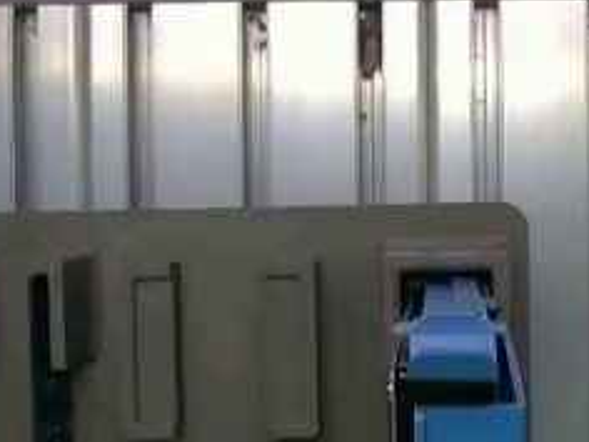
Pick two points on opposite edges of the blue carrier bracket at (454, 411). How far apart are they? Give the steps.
True size: about 2.1 cm
Endpoints: (412, 414), (524, 408)
Size in the image = sqrt((524 - 412)^2 + (414 - 408)^2) = 112 px
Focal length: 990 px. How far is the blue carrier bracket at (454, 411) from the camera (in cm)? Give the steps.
Distance from the camera = focal length * true size / size in the image = 990 * 2.1 / 112 = 18.6 cm
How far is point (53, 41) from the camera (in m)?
0.342
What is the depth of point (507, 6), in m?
0.343
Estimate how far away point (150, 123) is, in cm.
34.4
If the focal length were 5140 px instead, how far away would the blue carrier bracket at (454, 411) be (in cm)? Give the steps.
Distance from the camera = focal length * true size / size in the image = 5140 * 2.1 / 112 = 96.4 cm
